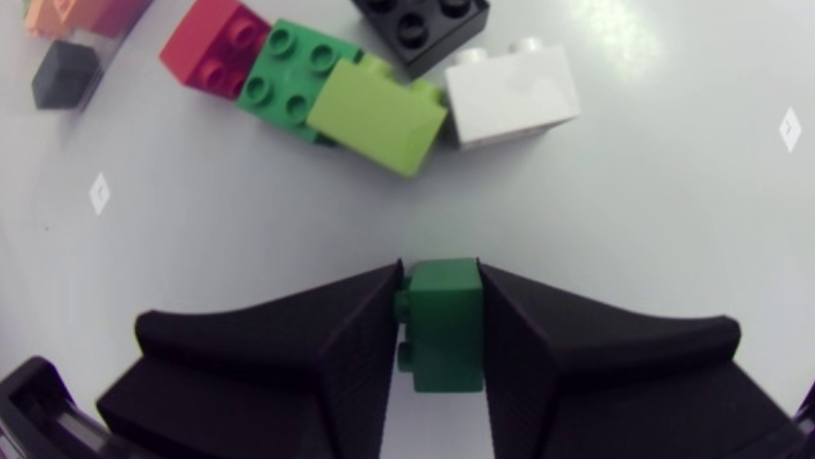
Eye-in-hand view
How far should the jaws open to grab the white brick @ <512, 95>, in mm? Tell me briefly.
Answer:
About 20 millimetres across.
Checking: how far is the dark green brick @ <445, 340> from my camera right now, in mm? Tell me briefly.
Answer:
90 millimetres or so.
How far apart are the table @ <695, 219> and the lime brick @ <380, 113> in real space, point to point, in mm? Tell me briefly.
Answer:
About 121 millimetres.
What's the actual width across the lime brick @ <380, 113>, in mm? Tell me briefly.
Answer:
Something like 20 millimetres.
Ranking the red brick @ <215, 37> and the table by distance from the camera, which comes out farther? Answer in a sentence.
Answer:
The table sits farther back.
